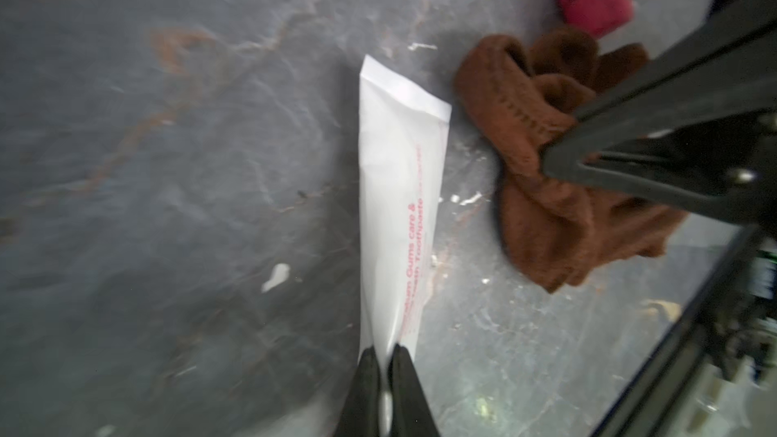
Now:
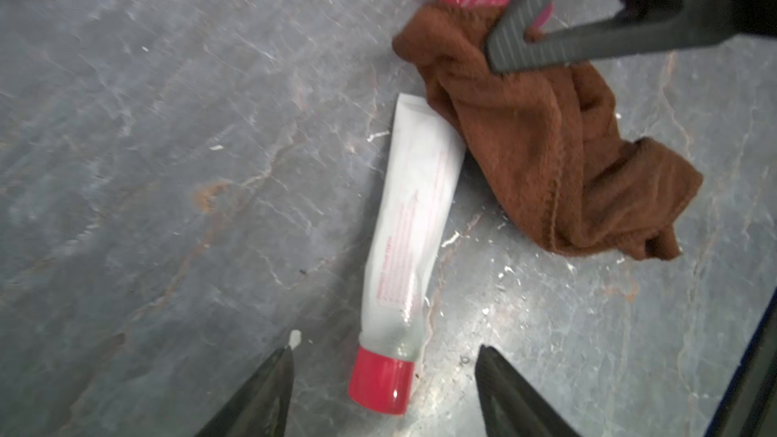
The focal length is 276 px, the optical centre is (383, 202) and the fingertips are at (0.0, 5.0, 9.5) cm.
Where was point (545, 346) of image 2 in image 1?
[526, 322]
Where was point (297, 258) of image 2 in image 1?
[297, 175]
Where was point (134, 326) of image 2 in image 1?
[33, 213]
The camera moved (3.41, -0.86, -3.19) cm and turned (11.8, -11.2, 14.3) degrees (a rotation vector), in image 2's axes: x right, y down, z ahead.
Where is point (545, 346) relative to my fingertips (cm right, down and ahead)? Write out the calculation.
Match in image 1: (526, 322)
Lens distortion: small
With the camera's turn undone = (526, 322) rotated by (-11.8, 11.2, -14.3) degrees = (669, 363)
Parallax in x = 669 - 545 = 124 px
Pixels from centre = 669 - 383 = 286 px
Depth = (focal length * move right - pixels from centre * move ahead) / parallax = (276 * 3.41 - 286 * (-3.19)) / 124 = (941.16 - (-912.34)) / 124 = 1853.5 / 124 = 14.9 cm
Right of the camera ≈ 8.8 cm
Down from the camera ≈ 7.3 cm
From the fingertips = (right, down, depth) - fingertips = (8.8, 7.3, 14.9) - (0.0, 5.0, 9.5) = (8.8, 2.3, 5.4) cm
Between the fingers? no
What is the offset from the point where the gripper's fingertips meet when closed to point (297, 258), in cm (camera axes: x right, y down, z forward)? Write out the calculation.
Match in image 1: (297, 175)
Lens distortion: small
With the camera's turn undone = (297, 175) rotated by (-11.8, 11.2, -14.3) degrees = (356, 246)
Parallax in x = 356 - 297 = 59 px
Pixels from centre = 356 - 383 = -27 px
Depth = (focal length * move right - pixels from centre * move ahead) / parallax = (276 * 3.41 - (-27) * (-3.19)) / 59 = (941.16 - 86.13) / 59 = 855.03 / 59 = 14.5 cm
Right of the camera ≈ -4.5 cm
Down from the camera ≈ 2.7 cm
From the fingertips = (right, down, depth) - fingertips = (-4.5, 2.7, 14.5) - (0.0, 5.0, 9.5) = (-4.5, -2.3, 5.0) cm
Between the fingers? no
